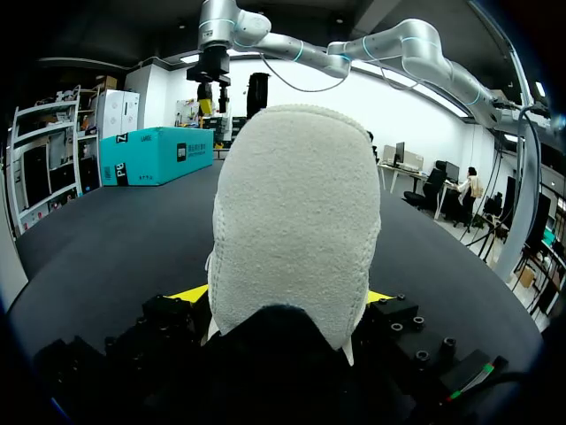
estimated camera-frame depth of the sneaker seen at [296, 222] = 5.8 cm
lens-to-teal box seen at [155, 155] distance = 37.6 cm
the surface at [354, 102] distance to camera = 266.6 cm
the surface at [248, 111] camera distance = 210.4 cm
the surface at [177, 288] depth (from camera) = 13.1 cm
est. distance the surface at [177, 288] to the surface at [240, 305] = 10.5 cm
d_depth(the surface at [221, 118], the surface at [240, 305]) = 246.0 cm
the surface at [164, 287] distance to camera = 12.8 cm
